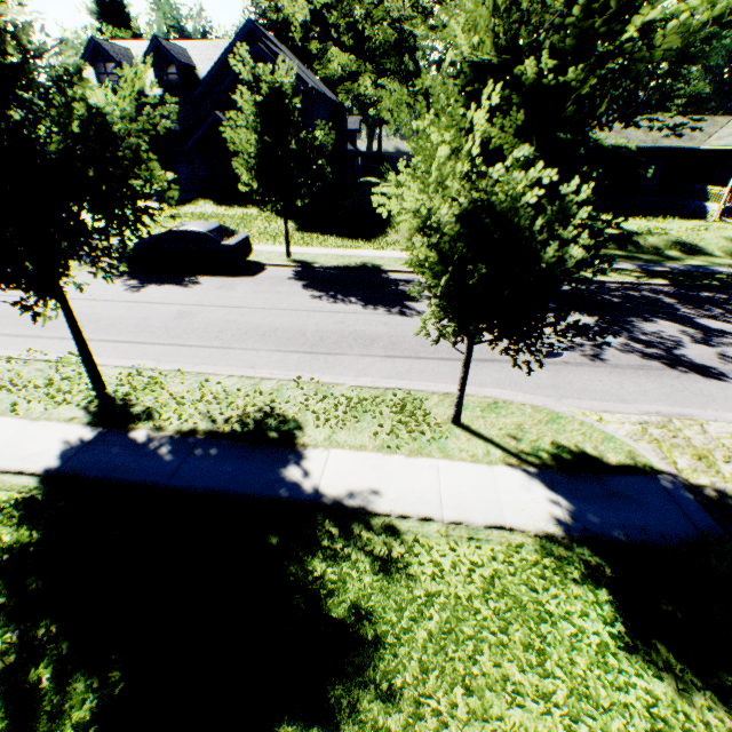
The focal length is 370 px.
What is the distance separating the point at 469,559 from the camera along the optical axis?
4438 millimetres

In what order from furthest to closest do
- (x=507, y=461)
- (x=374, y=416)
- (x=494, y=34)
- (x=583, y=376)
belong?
1. (x=583, y=376)
2. (x=374, y=416)
3. (x=507, y=461)
4. (x=494, y=34)

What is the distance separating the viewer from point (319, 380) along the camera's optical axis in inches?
310

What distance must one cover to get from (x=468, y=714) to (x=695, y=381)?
8708 mm

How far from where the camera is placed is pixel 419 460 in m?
5.88

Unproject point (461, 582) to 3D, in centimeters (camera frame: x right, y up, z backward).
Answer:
(109, -248, -419)

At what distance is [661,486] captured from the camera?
549 cm

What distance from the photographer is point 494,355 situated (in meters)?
9.18

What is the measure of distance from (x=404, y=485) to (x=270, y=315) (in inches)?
295

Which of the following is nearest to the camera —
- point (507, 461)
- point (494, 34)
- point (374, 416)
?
point (494, 34)

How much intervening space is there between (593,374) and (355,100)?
79395 millimetres

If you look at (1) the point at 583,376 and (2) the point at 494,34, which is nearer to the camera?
(2) the point at 494,34

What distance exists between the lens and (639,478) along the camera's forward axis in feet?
18.4

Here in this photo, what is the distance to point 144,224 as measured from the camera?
6.41m

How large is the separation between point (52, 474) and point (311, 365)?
4930mm

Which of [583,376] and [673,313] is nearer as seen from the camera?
[583,376]

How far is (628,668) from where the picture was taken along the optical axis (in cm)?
348

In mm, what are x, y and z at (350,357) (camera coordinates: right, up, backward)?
(-379, 211, -8992)

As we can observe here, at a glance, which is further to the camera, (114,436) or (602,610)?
(114,436)

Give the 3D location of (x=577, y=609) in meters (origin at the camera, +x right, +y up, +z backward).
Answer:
(2.26, -2.60, -3.92)

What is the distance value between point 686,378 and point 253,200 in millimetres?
26776

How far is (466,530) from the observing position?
4.79 m

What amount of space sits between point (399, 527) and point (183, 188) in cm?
3706
